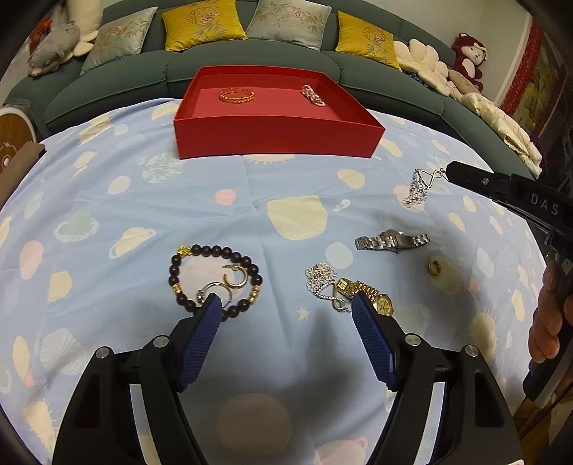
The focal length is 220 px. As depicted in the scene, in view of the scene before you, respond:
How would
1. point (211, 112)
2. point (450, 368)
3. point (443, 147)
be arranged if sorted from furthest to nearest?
point (443, 147) → point (211, 112) → point (450, 368)

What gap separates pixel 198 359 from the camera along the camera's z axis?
0.254ft

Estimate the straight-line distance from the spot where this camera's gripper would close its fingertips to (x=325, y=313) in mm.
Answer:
35

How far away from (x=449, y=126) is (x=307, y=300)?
1.279m

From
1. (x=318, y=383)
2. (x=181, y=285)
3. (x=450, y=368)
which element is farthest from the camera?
(x=181, y=285)

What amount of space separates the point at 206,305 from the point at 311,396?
0.087 metres

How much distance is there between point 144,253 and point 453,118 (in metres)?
1.385

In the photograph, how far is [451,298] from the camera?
0.168m

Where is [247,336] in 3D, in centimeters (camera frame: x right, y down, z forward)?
(-2.6, 6.1, 13.0)

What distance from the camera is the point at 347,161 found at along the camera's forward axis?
249 millimetres

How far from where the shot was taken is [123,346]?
0.106 m

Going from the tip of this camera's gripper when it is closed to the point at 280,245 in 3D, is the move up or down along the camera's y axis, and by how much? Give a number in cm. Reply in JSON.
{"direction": "up", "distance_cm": 3.1}

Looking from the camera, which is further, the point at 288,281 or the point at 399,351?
the point at 288,281

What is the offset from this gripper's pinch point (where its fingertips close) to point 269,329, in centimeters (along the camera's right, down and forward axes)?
(-1.2, 2.3, 0.5)

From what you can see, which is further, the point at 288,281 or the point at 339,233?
the point at 339,233

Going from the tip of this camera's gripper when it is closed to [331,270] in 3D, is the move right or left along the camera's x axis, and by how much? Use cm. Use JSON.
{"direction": "right", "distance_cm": 3.4}

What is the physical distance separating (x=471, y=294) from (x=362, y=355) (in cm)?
15.4

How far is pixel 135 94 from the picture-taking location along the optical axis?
0.563 meters

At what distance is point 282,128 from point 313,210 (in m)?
0.092

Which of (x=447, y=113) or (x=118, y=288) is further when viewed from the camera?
(x=447, y=113)

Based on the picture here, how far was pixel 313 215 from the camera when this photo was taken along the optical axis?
0.190 m

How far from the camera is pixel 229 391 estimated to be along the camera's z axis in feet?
0.356

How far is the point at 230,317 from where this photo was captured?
0.135 m

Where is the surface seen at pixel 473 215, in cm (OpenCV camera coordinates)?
(28.9, -3.9, 25.3)

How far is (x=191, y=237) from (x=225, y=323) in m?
0.071

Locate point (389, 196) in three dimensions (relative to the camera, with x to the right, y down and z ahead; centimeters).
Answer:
(11.3, -4.9, 22.7)

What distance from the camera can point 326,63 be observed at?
69.4 centimetres
